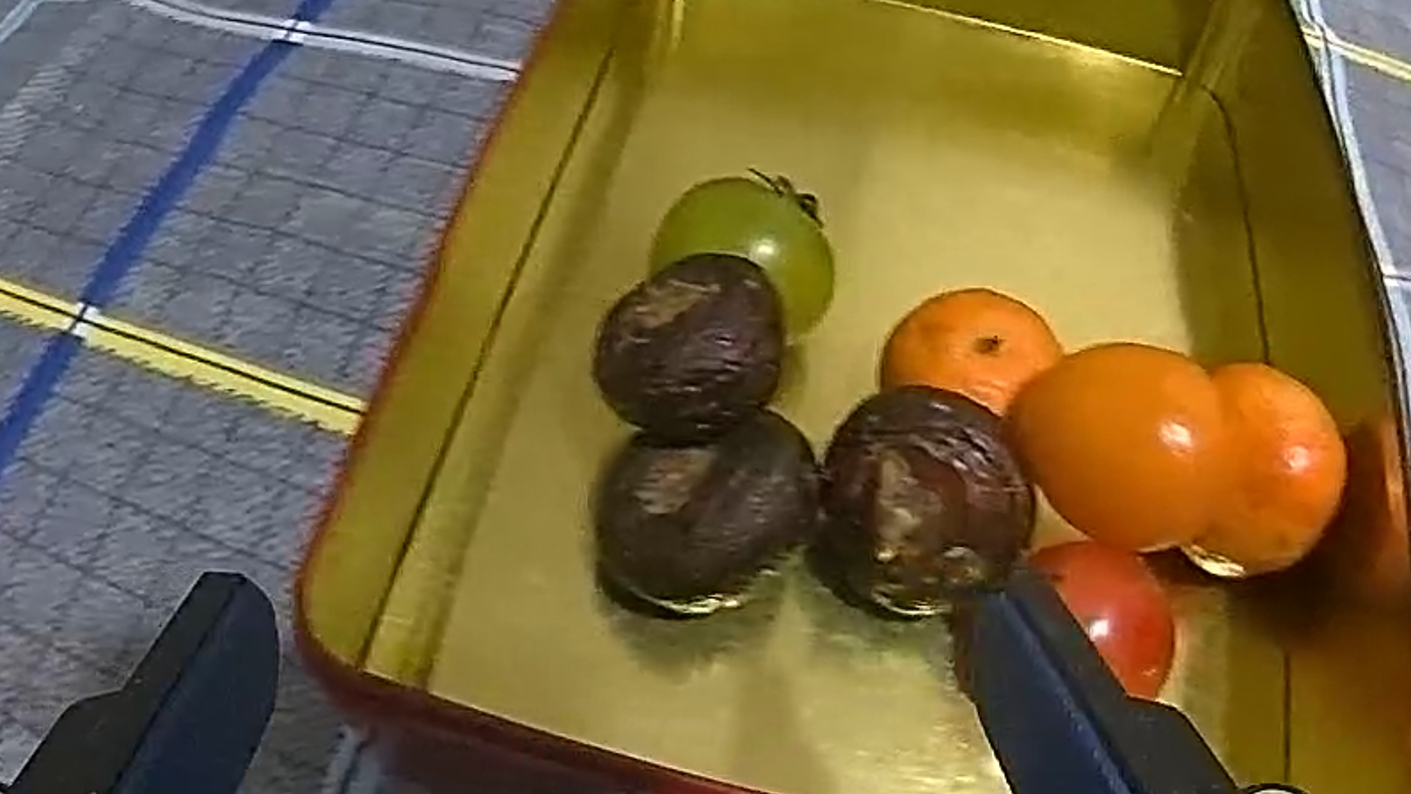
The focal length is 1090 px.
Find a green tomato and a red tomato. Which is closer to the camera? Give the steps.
Green tomato: pixel (758, 219), depth ≈ 20.9 cm
Red tomato: pixel (1104, 587), depth ≈ 16.5 cm
Comparison: 16.5 < 20.9
Closer: red tomato
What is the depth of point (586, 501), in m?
0.207
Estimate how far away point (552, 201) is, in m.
0.252
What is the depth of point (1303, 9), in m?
0.322
